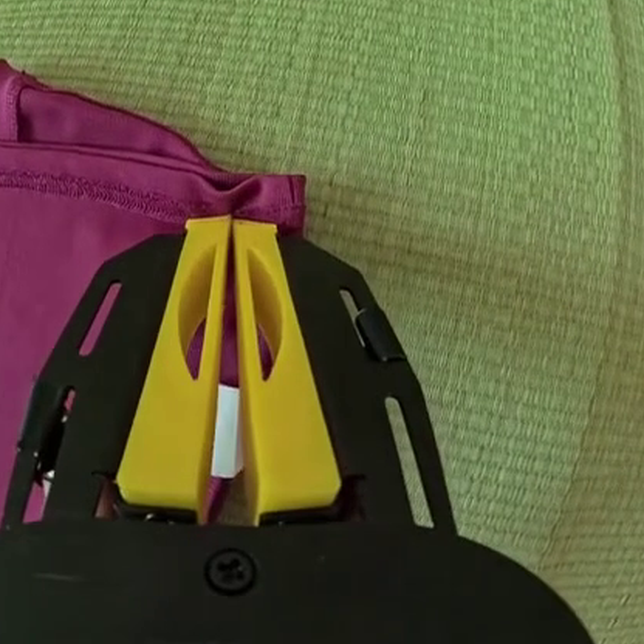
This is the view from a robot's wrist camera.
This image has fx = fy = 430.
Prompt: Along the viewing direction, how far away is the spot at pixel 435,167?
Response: 174 millimeters

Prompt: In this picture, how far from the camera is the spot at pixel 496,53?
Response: 171 millimeters

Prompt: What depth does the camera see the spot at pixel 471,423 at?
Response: 177 millimeters

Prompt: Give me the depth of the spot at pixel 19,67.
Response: 171 millimeters

